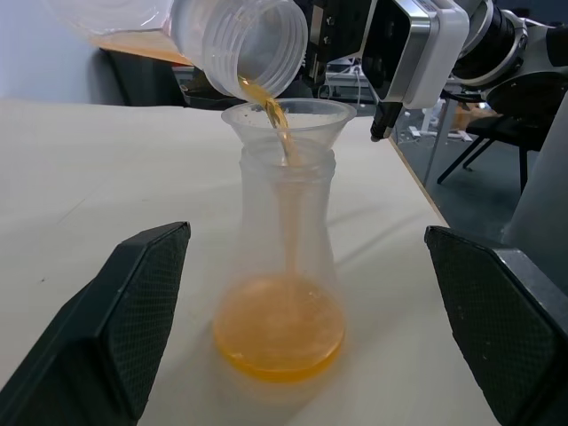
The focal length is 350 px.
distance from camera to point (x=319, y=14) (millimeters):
168
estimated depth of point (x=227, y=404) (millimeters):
176
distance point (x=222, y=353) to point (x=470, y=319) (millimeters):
158
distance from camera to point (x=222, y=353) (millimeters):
203
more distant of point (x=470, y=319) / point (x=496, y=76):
point (x=496, y=76)
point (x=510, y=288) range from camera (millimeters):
66
